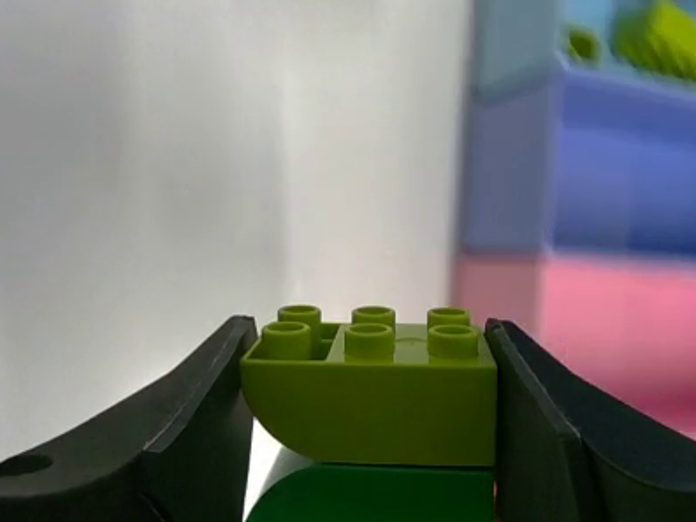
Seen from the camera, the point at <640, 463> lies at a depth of 2.8 in.
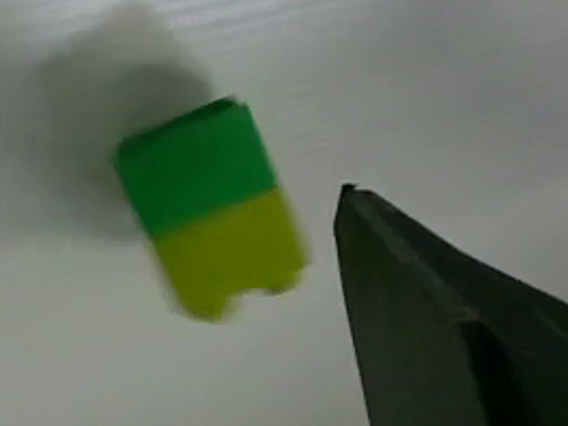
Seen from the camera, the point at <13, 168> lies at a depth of 7.7 in.
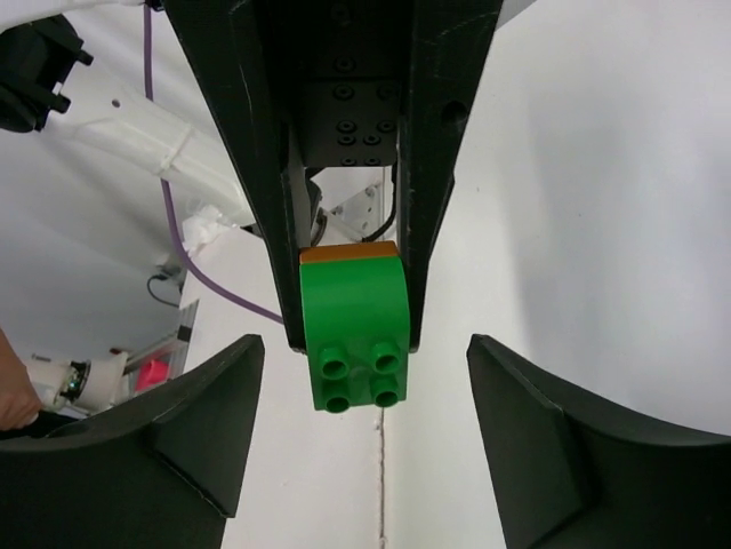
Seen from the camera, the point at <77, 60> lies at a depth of 14.5 in.
